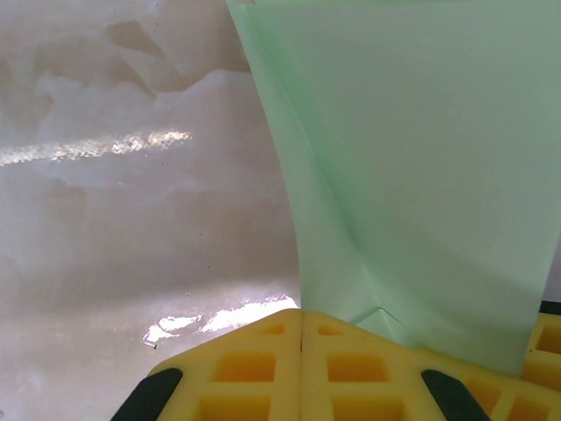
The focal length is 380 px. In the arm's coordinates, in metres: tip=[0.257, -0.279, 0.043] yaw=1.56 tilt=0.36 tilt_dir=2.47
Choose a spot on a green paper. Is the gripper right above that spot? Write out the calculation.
Green paper: pixel (429, 108)
Going straight down, the gripper lands at: (281, 280)
Gap right in the picture ~ 0.026 m
Gap up in the picture ~ 0.053 m
Picture right, in the arm's axes = (cos(yaw), sin(yaw)) = (cos(1.56), sin(1.56)) = (0.011, 1.000)
Picture up, in the arm's axes = (-sin(yaw), cos(yaw)) = (-1.000, 0.011)
Move = gap right * picture right + gap up * picture up = 0.026 * (0.011, 1.000) + 0.053 * (-1.000, 0.011) = (-0.053, 0.027) m
New position = tip + move = (0.257, -0.279) + (-0.053, 0.027) = (0.204, -0.252) m
Length of the move = sqrt((-0.053)**2 + 0.027**2) = 0.059 m
Lined up (within 0.02 m)? 0.059 >= 0.02, so no
